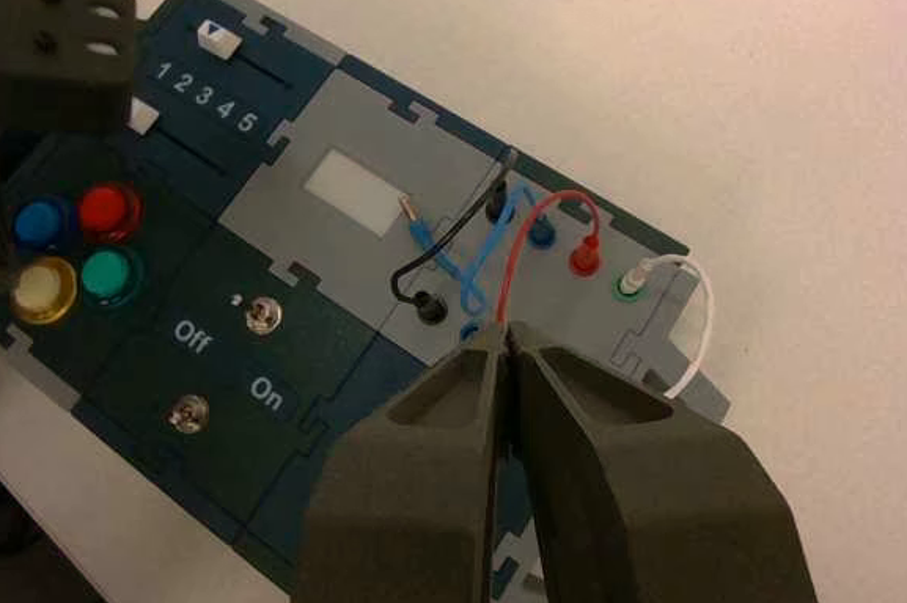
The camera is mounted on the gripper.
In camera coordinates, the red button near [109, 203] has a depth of 323 millimetres.
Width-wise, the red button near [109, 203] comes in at 28 millimetres.
